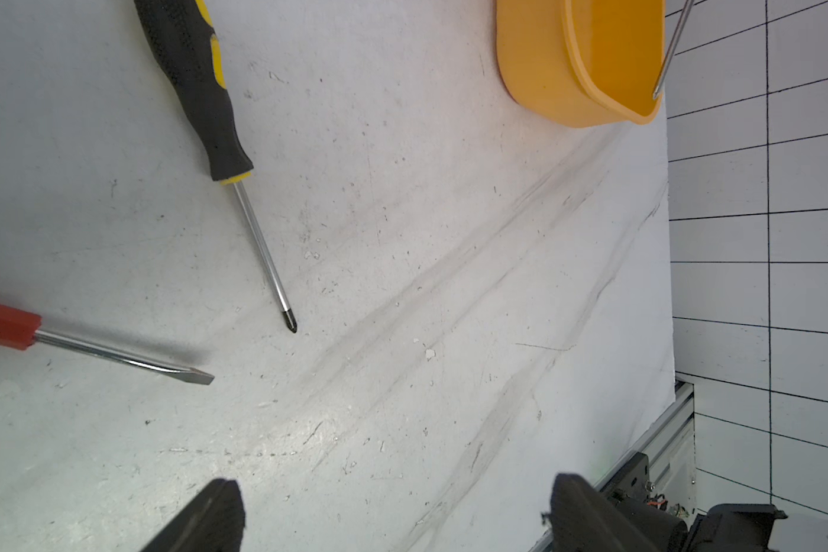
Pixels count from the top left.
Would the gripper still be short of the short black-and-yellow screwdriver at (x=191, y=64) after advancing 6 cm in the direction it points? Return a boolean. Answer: true
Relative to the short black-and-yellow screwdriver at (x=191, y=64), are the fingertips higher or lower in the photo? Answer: lower
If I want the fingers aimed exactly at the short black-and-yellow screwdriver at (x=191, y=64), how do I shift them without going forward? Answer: left: 7.3 cm; up: 8.3 cm
